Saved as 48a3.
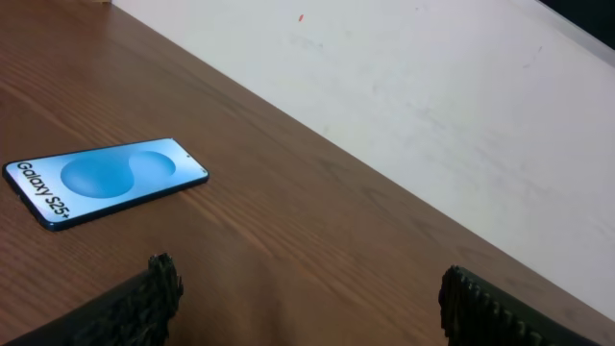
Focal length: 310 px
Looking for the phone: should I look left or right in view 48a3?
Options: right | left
left
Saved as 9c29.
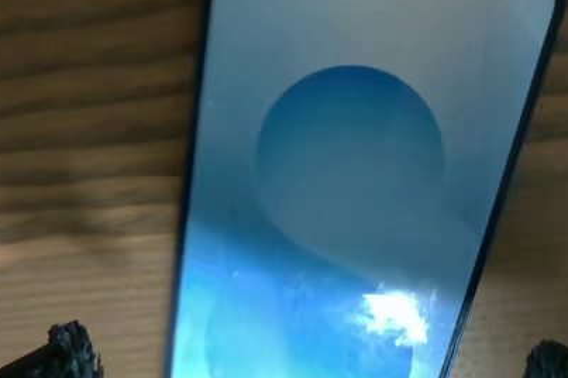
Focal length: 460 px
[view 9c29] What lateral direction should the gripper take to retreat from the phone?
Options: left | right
left
